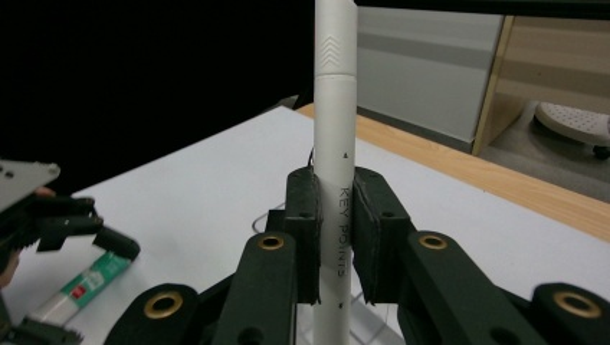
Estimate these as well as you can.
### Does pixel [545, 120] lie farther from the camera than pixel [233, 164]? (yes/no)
Yes.

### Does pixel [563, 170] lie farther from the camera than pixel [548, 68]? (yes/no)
Yes.

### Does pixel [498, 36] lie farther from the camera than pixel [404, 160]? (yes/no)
Yes.

